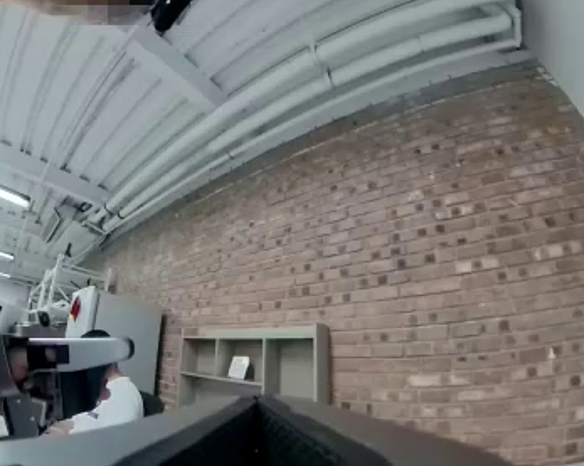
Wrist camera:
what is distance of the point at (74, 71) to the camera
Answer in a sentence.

The camera is separated from the point at (74, 71) by 1.37 metres.

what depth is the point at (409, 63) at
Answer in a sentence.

From the lens, the point at (409, 63) is about 1.26 metres away.

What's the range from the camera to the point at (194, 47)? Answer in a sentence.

The point at (194, 47) lies at roughly 1.45 metres from the camera.

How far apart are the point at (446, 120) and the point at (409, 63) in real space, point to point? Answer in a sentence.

The point at (446, 120) and the point at (409, 63) sit about 0.38 metres from each other.

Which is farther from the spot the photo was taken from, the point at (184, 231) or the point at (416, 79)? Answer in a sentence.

Seen from the camera, of the point at (184, 231) and the point at (416, 79) the further one is the point at (184, 231).

